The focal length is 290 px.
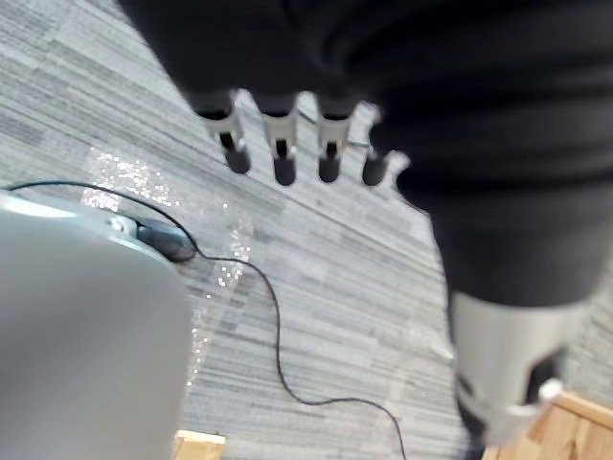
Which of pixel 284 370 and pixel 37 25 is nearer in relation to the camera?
pixel 37 25

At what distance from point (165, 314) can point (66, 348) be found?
0.042 metres

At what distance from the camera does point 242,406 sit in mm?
643

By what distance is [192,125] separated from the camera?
22.28 inches

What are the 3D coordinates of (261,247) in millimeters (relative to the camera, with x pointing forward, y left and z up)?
(635, 116, -25)

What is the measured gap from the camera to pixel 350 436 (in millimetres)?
754

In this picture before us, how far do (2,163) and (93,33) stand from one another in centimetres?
26.5

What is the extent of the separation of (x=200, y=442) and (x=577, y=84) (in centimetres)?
76.1

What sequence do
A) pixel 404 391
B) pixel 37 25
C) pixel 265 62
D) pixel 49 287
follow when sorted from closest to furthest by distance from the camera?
1. pixel 265 62
2. pixel 49 287
3. pixel 37 25
4. pixel 404 391

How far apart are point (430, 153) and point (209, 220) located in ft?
1.924

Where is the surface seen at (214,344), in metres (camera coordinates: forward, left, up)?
(0.613, 0.212, -0.229)

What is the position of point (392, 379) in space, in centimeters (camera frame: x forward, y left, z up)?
(80.0, -21.6, -39.7)

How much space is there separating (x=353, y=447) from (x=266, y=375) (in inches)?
13.07

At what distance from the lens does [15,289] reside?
116 millimetres

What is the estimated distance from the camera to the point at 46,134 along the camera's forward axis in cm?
48.0

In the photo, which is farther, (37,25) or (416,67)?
(37,25)

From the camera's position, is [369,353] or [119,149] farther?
[369,353]

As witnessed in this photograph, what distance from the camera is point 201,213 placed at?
581mm

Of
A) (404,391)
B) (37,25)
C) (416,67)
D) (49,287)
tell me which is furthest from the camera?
(404,391)

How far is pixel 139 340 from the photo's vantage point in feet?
0.488

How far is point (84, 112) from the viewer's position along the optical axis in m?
0.499

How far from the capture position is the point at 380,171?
0.553 ft

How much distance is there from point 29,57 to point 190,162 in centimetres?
28.7
